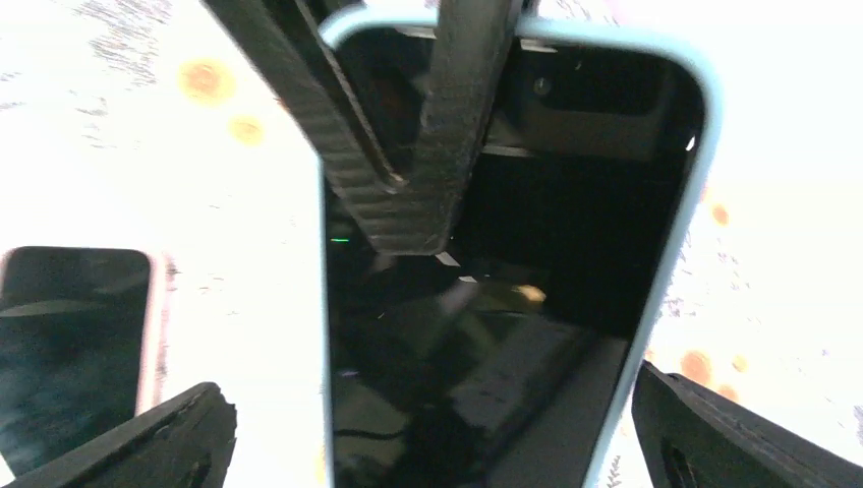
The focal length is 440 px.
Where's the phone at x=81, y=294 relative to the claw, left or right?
left

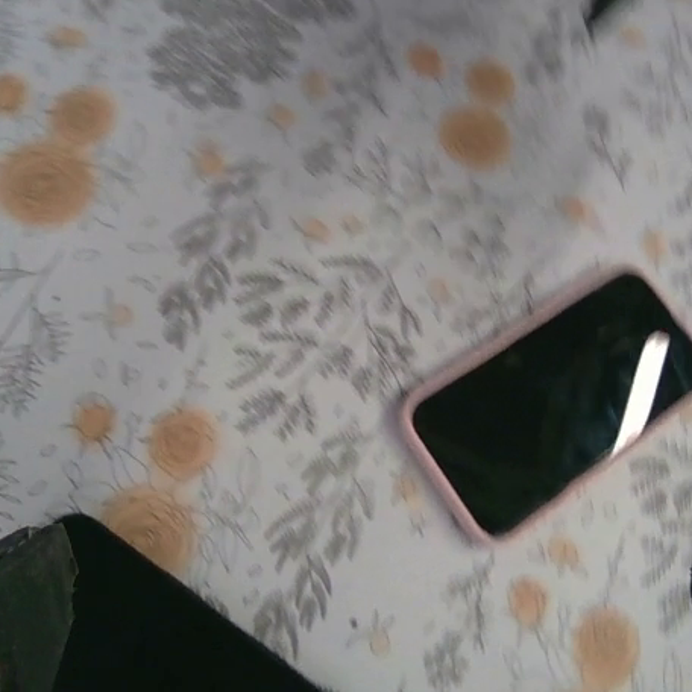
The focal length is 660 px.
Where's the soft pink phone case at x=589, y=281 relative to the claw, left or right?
right

